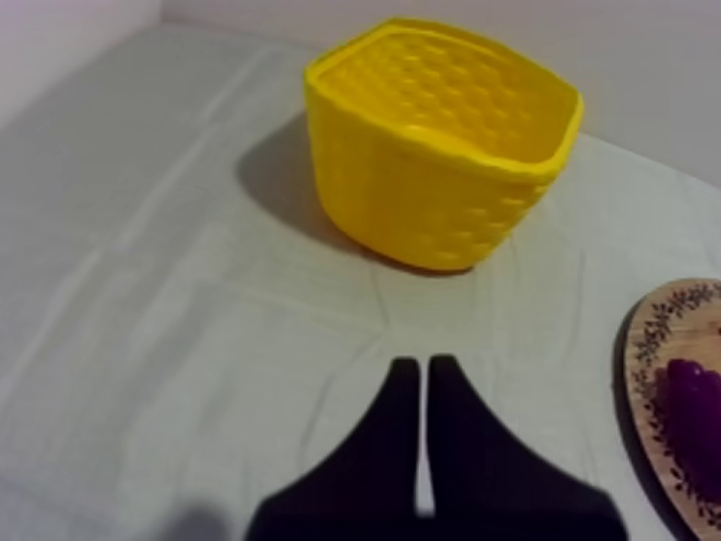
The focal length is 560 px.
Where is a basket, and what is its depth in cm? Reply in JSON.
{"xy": [443, 118], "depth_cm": 54.4}
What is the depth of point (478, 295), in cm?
41.5
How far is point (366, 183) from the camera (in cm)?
36.4
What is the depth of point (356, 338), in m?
0.352
